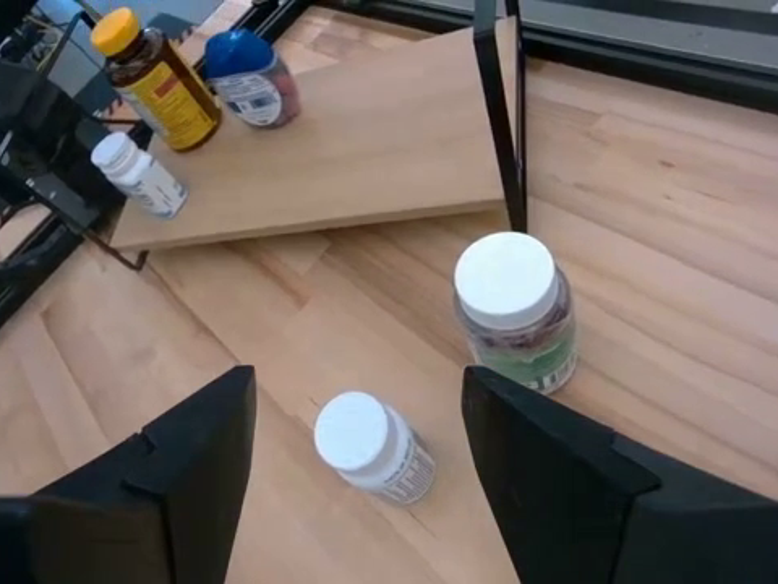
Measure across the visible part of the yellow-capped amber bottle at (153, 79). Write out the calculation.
Actual size ~ 6.6 cm
Edge pixels: (128, 101), (180, 57)
Size in pixels = sqrt((180 - 128)**2 + (101 - 57)**2) = 68 px
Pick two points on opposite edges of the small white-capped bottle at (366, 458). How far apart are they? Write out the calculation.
Actual size ~ 4.6 cm
Edge pixels: (347, 481), (403, 418)
Size in pixels = sqrt((403 - 347)**2 + (481 - 418)**2) = 84 px
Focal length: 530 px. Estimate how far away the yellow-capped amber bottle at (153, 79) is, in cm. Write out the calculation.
Depth = focal length * actual size / size in pixels = 530 * 6.6 / 68 = 51.4 cm
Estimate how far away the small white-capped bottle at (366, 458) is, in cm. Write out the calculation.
Depth = focal length * actual size / size in pixels = 530 * 4.6 / 84 = 29.0 cm
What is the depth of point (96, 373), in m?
0.535
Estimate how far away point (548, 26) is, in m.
0.468
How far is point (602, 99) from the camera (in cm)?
43.2
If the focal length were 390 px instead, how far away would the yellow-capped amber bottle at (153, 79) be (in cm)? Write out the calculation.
Depth = focal length * actual size / size in pixels = 390 * 6.6 / 68 = 37.9 cm
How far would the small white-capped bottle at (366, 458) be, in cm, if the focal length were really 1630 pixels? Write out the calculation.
Depth = focal length * actual size / size in pixels = 1630 * 4.6 / 84 = 89.3 cm
